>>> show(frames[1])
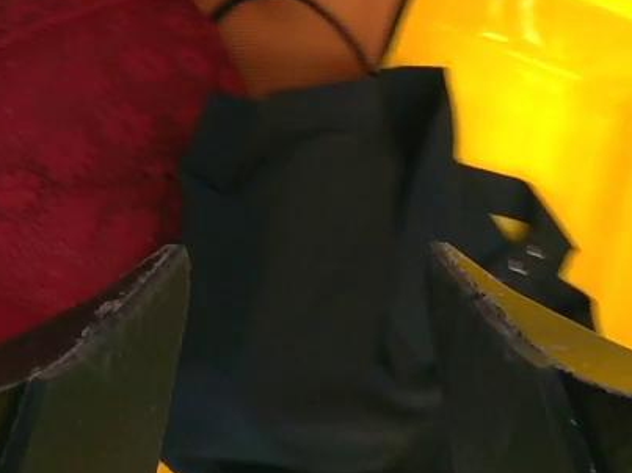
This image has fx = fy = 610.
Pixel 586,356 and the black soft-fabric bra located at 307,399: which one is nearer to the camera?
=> Should be pixel 586,356.
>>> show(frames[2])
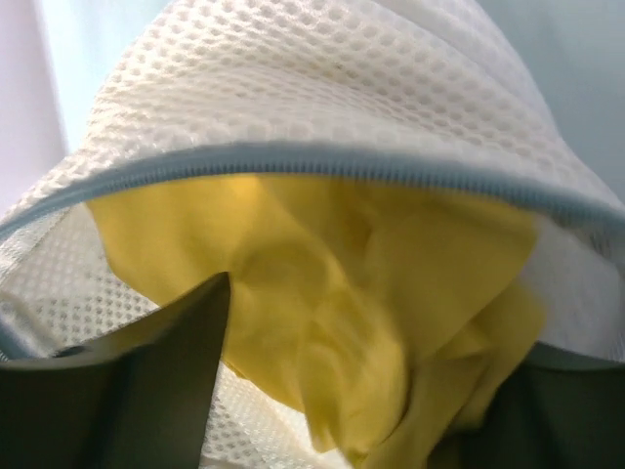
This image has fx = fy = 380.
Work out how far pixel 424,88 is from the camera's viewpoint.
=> The camera is 9.1cm from pixel 424,88.
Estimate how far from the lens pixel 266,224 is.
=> The depth is 11.5cm.
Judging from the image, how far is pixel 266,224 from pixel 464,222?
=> About 5.6cm.
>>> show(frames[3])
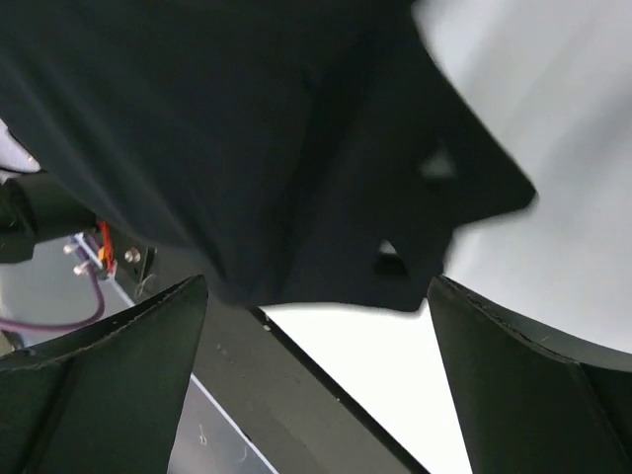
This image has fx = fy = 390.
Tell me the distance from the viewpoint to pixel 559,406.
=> It's about 6.7cm away.
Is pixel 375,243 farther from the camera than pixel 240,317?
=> No.
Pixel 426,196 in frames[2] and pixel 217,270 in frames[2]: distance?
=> ~7.7cm
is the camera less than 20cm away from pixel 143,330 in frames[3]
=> Yes.
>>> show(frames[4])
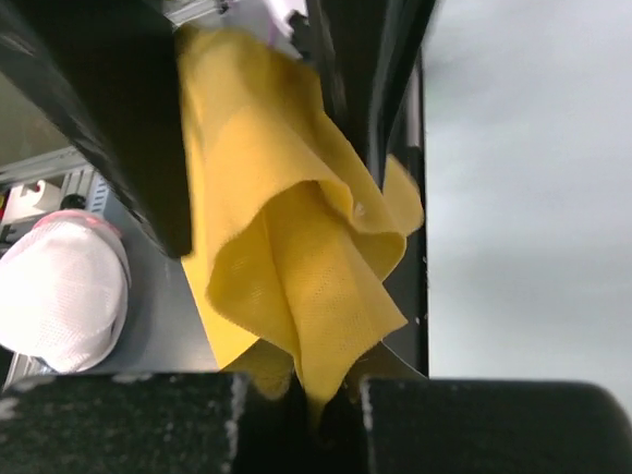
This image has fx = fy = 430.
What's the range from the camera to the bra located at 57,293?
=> 49.8cm, roughly.
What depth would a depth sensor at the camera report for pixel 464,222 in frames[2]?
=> Looks like 8.9cm.
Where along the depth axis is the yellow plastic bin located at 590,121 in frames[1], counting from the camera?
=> 29.1cm or so.
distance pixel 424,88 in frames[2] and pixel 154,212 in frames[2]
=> It's about 10.0cm.
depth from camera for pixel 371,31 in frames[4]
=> Pixel 371,31 in frames[4] sits about 7.9cm away.
